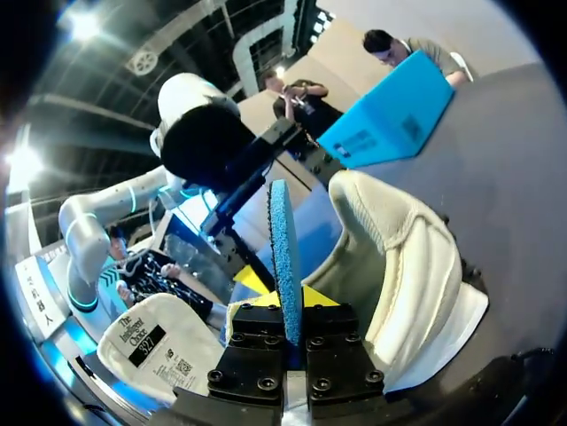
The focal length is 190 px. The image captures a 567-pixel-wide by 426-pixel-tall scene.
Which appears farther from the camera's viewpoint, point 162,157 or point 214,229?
point 214,229

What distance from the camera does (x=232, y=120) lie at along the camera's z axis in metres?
0.12

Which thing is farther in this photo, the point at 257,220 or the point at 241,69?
the point at 241,69

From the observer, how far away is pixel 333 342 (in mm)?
66

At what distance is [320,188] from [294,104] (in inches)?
50.48

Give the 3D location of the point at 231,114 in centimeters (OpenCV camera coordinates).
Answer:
(-4.8, -7.8, 11.8)

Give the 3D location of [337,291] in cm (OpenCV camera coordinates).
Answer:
(2.7, 4.9, 11.6)

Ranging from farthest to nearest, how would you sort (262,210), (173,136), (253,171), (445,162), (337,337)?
1. (262,210)
2. (445,162)
3. (253,171)
4. (173,136)
5. (337,337)

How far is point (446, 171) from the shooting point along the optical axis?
183 millimetres

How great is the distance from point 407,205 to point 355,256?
0.05 metres

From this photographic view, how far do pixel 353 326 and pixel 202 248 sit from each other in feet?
8.19

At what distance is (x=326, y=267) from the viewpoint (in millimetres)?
114

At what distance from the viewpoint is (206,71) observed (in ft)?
10.42

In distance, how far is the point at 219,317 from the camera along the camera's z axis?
1.06 meters

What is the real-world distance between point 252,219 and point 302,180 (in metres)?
0.67

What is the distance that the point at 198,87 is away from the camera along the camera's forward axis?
180mm

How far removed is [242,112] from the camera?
172.7 cm

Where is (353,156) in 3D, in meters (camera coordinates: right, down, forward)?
(0.160, -0.173, 0.488)

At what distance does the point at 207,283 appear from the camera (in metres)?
2.27

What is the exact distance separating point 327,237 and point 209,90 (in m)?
0.33

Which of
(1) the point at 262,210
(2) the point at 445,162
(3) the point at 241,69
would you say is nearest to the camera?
(2) the point at 445,162

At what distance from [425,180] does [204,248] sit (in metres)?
2.47

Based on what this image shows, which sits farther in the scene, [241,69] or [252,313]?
[241,69]
